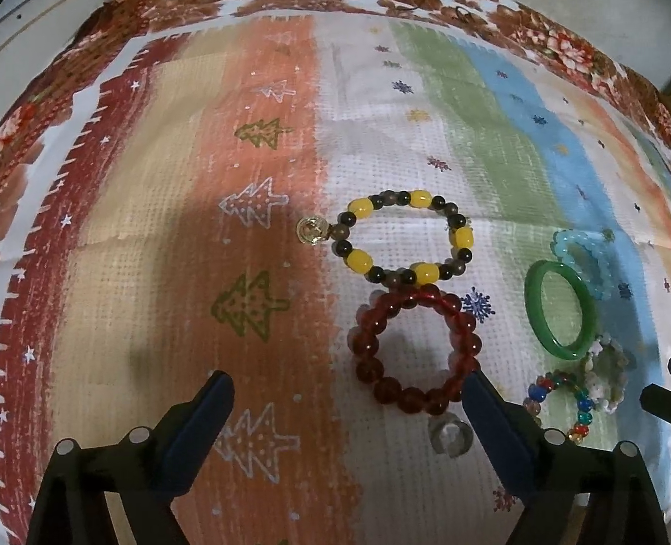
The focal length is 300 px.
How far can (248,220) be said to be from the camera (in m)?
0.18

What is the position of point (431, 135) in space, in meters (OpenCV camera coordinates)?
(0.081, -0.119, 0.233)

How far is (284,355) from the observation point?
0.474 feet

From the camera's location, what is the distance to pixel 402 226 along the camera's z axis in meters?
0.19

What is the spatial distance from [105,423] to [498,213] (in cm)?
29.6

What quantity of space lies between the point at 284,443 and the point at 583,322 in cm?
22.7

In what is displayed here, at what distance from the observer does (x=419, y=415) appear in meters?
0.14

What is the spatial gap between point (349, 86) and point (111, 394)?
31.0 centimetres

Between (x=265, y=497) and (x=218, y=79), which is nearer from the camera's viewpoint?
(x=265, y=497)

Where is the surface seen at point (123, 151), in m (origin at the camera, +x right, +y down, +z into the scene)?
(-0.186, -0.109, 0.202)

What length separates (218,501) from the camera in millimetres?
105

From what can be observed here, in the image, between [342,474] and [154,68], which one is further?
[154,68]

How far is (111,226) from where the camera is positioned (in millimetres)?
169

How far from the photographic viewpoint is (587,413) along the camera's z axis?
142 mm

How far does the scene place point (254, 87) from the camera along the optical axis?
9.47 inches

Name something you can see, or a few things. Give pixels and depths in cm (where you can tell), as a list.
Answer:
- yellow-and-black bracelet (404, 236)
- patterned cloth (146, 263): 15.9 cm
- dark red bead bracelet (415, 344)
- clear ring (449, 435)

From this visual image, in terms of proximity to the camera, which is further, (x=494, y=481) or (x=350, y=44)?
(x=350, y=44)

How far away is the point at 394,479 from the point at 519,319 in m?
0.12
